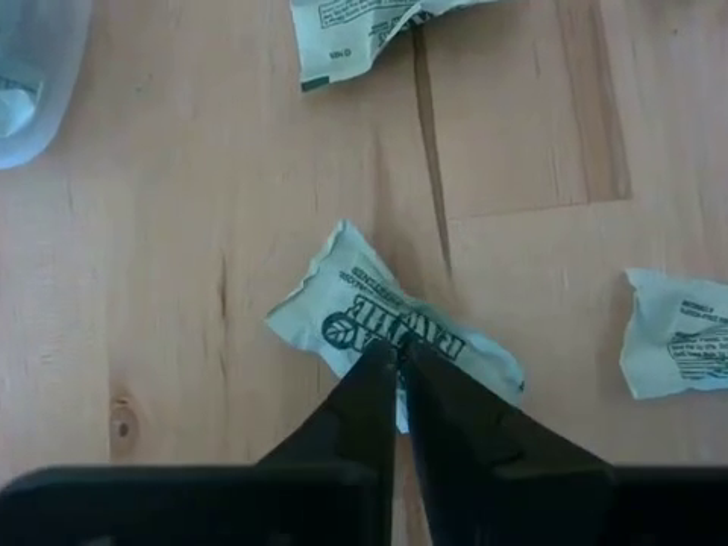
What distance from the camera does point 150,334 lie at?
0.121 m

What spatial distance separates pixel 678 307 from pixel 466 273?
4.5 cm

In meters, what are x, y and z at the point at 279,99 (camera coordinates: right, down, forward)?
(-0.022, -0.045, 0.126)

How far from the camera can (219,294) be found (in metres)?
0.121

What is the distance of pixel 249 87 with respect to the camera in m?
0.128

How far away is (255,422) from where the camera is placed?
0.116m

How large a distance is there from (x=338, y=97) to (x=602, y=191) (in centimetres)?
6.8

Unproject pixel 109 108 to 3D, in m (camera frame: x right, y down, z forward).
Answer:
(-0.069, -0.044, 0.131)

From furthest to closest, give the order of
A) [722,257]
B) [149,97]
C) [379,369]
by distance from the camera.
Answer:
1. [149,97]
2. [722,257]
3. [379,369]

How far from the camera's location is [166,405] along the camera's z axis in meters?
0.119

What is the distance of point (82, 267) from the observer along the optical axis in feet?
0.413

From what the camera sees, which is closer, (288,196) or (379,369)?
(379,369)

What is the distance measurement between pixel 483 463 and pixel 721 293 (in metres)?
0.081

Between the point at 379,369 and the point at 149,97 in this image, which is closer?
the point at 379,369

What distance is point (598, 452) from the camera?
0.351 feet

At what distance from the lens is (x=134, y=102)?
0.131m

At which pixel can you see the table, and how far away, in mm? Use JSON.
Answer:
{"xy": [170, 304], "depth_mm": 122}

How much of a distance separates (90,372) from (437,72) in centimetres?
11.5
